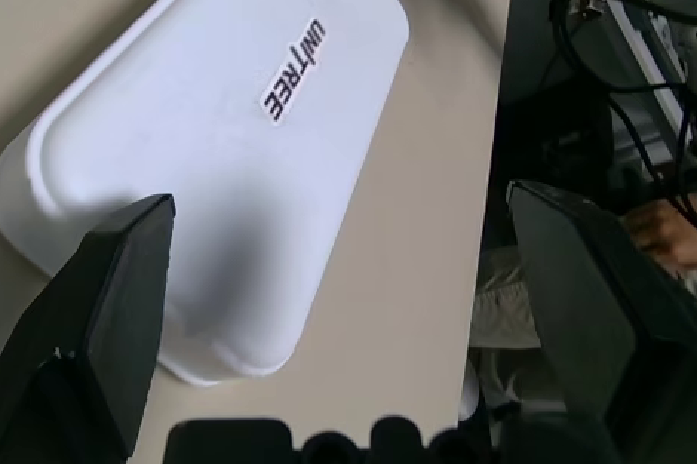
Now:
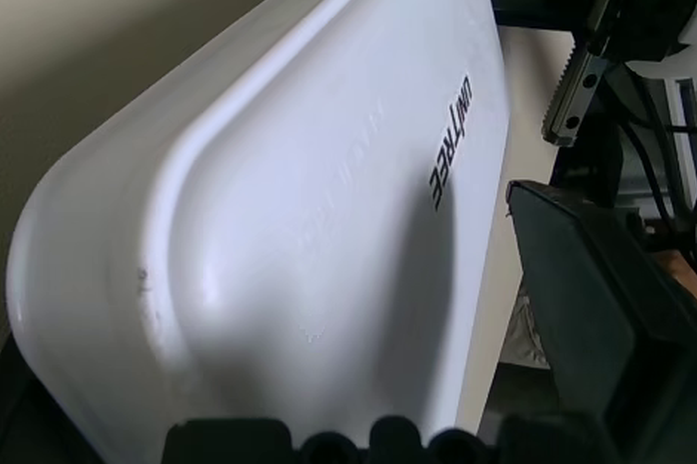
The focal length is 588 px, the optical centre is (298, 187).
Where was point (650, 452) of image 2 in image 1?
on the gripper
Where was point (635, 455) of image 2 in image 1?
on the gripper
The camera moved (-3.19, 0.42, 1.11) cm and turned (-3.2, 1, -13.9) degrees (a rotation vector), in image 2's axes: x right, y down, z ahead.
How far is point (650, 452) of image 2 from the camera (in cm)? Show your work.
Match in image 1: it moves with the camera, so can't triangulate
Depth ≈ 7.6 cm
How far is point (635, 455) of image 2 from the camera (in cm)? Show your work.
Match in image 1: it moves with the camera, so can't triangulate
Depth ≈ 7.8 cm
